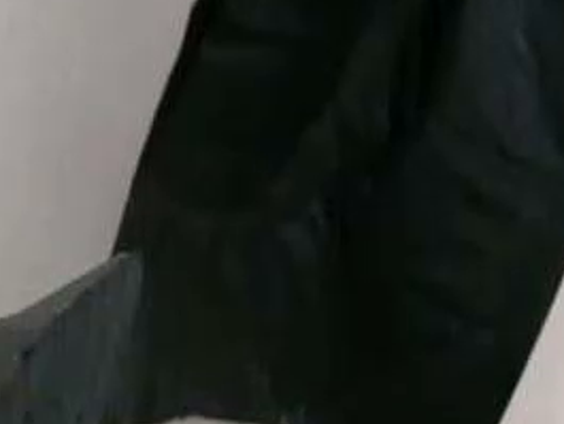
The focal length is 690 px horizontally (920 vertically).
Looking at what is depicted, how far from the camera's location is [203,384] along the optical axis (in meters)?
0.463

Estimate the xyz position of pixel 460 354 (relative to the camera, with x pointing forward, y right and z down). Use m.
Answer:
(0.484, 0.129, 0.077)

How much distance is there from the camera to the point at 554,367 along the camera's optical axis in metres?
0.586

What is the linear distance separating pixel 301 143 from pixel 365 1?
7.1 centimetres

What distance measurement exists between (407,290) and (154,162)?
0.187 metres

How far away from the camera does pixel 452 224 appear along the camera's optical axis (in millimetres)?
453

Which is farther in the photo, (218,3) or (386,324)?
(386,324)

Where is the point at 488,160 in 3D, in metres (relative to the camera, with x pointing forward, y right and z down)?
(0.440, 0.135, -0.024)

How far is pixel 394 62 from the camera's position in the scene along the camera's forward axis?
426 millimetres

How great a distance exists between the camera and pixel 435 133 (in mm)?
431

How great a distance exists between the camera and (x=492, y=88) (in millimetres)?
423

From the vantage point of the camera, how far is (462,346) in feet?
1.578

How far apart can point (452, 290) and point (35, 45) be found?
0.942 feet

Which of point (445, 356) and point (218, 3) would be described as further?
point (445, 356)

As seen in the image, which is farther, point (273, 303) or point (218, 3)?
point (273, 303)

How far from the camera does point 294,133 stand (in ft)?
1.342

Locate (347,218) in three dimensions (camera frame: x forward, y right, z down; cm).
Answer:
(45.5, 4.5, 0.4)

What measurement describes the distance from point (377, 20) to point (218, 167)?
11.3cm

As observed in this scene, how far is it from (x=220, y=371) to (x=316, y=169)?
0.123m

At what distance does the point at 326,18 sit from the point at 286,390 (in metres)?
0.207

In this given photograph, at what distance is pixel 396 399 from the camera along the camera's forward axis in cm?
50.0
